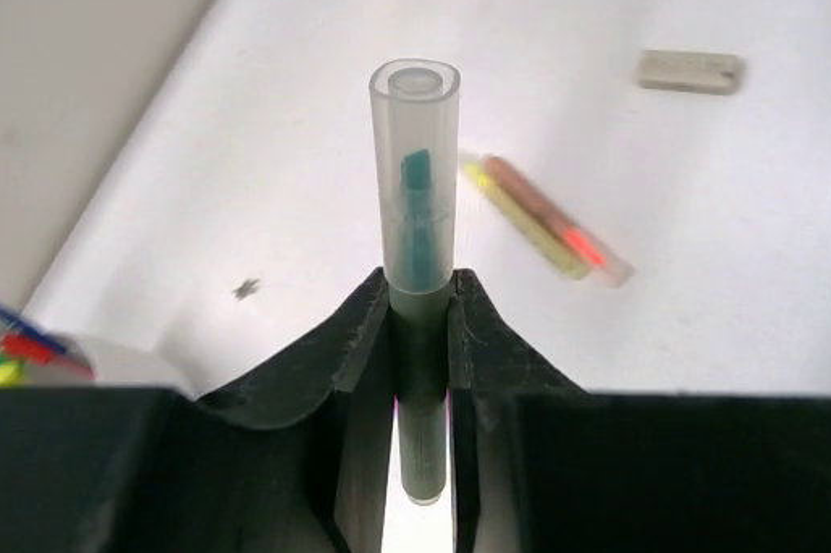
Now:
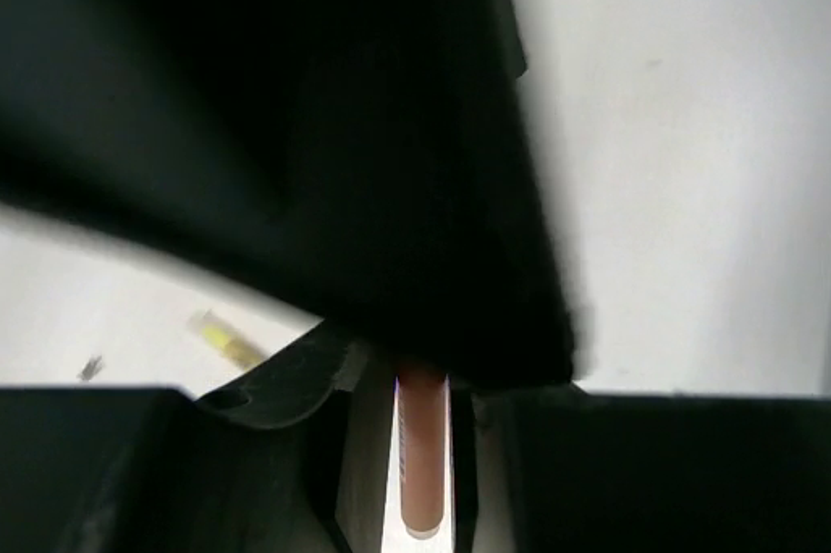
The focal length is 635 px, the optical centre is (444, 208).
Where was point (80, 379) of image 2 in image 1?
[233, 297]
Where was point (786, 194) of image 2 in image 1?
out of view
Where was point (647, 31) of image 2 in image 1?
out of view
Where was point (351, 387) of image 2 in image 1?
on the gripper
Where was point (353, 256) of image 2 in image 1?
moved
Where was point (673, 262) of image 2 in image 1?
out of view
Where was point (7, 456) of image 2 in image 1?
on the gripper
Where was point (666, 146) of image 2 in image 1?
out of view
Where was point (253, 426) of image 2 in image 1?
on the gripper
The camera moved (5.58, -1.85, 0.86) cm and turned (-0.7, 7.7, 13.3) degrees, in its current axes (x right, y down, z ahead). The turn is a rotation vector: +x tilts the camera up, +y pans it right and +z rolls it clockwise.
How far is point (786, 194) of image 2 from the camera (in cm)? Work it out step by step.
Match in image 1: out of view, so can't triangulate
Estimated depth ≈ 27.7 cm
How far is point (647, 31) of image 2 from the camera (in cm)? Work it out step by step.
Match in image 1: out of view, so can't triangulate
Estimated depth ≈ 32.4 cm
